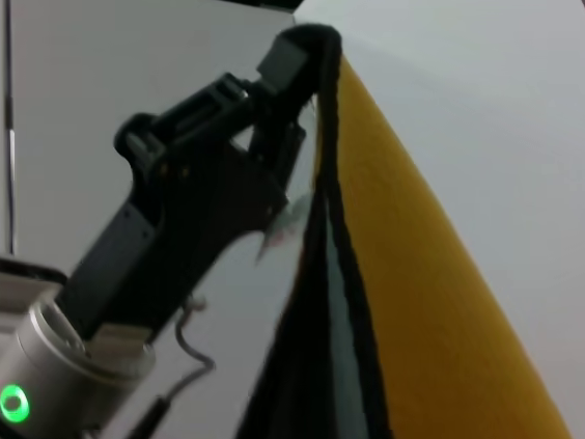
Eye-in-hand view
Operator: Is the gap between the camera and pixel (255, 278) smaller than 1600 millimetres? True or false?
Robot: True
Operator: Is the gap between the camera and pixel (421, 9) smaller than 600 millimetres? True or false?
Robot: False
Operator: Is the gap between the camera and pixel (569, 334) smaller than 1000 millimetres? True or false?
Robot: True
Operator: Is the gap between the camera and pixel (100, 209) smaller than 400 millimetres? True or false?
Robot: False
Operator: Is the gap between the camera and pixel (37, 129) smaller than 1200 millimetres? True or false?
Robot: True
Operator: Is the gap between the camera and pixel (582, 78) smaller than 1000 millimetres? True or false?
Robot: True
